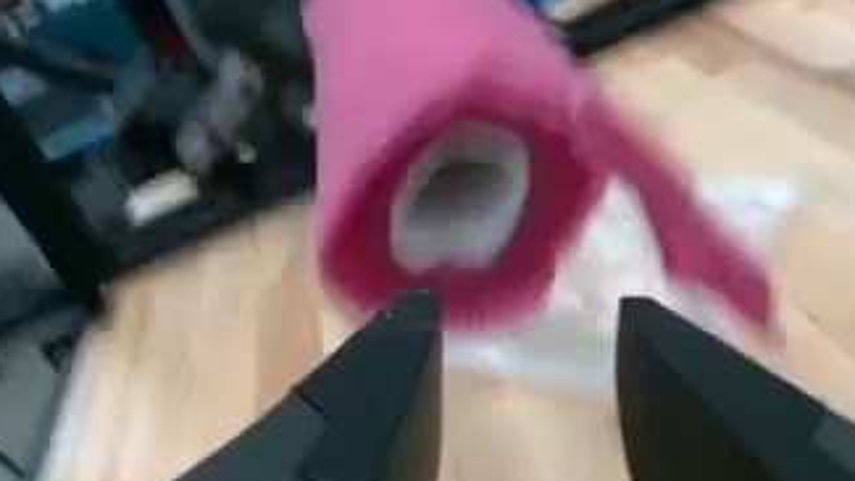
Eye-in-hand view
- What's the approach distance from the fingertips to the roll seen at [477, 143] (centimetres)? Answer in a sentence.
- Measured along the approach axis, the fingertips are short of the roll seen at [477, 143] by 2 cm.
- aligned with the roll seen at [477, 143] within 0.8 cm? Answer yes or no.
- no
